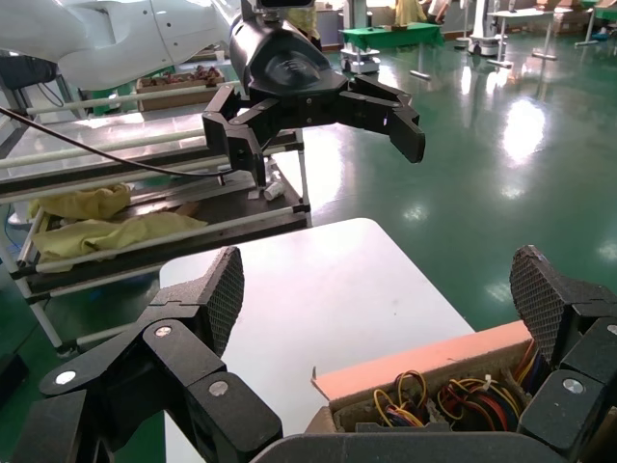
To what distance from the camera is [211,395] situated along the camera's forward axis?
8.2 cm

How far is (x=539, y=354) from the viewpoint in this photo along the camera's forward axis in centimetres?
41.4

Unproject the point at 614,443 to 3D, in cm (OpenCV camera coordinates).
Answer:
(29.4, 20.4, 37.2)

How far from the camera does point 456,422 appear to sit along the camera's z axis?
389mm

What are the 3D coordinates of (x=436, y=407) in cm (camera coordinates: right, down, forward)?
(12.5, 17.2, 39.8)

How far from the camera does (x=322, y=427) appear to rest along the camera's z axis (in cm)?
38.2

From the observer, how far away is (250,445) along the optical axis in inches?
2.78

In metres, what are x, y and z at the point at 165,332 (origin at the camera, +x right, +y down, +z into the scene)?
(-0.033, 0.024, 0.102)

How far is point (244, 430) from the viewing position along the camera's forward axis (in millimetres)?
74

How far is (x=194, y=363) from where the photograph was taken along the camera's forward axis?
91 millimetres

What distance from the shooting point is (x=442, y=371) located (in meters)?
0.407

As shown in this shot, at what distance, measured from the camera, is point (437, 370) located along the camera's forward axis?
1.331 ft
